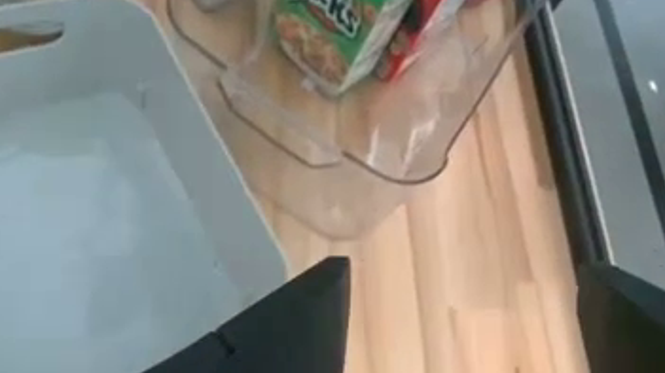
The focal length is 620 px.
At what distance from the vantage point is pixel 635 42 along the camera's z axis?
1.95 meters

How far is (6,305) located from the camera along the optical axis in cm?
33.5

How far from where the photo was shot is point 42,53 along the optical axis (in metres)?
0.36

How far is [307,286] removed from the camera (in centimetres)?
9.2

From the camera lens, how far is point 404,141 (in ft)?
1.49

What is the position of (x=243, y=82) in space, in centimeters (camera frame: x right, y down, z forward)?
(-5.9, -7.1, 43.0)

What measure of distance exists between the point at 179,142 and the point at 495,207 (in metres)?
0.23

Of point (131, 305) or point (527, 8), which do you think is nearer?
point (131, 305)

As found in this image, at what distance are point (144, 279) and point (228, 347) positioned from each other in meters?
0.30

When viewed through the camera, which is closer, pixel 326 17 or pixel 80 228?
pixel 80 228

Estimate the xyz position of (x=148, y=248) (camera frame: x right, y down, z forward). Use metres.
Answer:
(-0.102, 0.035, 0.366)

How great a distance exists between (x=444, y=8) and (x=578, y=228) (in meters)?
0.19

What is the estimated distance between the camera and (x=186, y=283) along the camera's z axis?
0.36 metres

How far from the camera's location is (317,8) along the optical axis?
40.1 centimetres

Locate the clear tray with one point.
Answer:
[385,142]

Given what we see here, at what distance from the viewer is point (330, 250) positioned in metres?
0.40

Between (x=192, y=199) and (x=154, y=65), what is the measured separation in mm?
81

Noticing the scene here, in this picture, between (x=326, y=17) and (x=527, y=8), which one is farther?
(x=527, y=8)
